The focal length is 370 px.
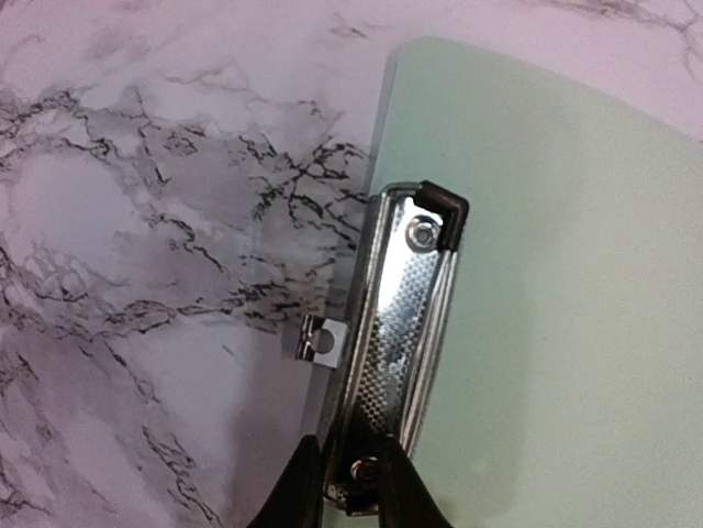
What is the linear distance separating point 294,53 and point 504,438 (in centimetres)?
14.9

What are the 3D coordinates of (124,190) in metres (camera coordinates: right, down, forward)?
(-0.080, -0.024, 0.117)

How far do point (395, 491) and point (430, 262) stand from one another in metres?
0.06

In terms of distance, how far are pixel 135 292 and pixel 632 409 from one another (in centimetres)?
18.0

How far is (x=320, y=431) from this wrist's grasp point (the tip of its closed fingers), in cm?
1.2

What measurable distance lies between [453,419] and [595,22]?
176 mm

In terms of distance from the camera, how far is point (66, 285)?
114 millimetres

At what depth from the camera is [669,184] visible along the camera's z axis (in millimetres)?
111

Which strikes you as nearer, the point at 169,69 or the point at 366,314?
the point at 366,314

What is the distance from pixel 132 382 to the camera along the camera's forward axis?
109 mm

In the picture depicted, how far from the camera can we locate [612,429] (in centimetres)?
10.1

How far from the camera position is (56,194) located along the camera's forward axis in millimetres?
118

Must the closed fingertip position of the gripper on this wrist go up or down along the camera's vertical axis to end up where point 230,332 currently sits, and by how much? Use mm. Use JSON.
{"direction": "up", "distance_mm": 30}

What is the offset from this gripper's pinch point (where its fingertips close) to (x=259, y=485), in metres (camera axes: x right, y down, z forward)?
(-0.029, 0.020, 0.011)

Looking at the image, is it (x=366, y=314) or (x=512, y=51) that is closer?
(x=366, y=314)

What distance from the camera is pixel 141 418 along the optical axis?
107 mm

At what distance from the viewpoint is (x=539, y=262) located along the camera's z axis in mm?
109

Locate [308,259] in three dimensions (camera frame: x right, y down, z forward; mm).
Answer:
(-12, 0, 112)

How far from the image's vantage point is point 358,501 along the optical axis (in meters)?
0.09

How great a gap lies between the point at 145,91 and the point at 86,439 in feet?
0.45

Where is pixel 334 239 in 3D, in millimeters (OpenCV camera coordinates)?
(-4, -6, 112)

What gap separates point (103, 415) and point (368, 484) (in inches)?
3.76

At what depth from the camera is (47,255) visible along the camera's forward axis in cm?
11.5

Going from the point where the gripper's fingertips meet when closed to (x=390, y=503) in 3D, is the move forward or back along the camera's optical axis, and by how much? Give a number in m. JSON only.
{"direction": "back", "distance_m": 0.027}
